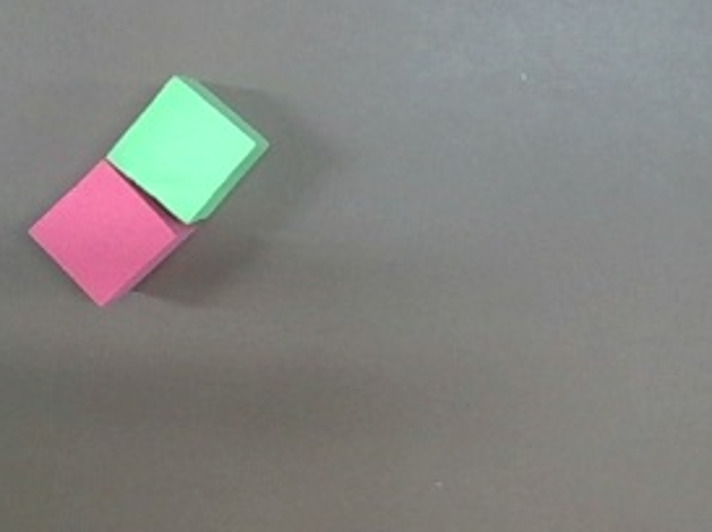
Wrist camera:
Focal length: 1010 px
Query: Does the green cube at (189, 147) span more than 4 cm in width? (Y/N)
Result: Y
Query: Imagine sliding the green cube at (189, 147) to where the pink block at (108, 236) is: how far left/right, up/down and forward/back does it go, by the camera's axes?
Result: left: 4.6 cm, then down: 4.8 cm, then forward: 0.5 cm
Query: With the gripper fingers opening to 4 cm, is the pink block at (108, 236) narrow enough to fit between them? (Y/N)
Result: N
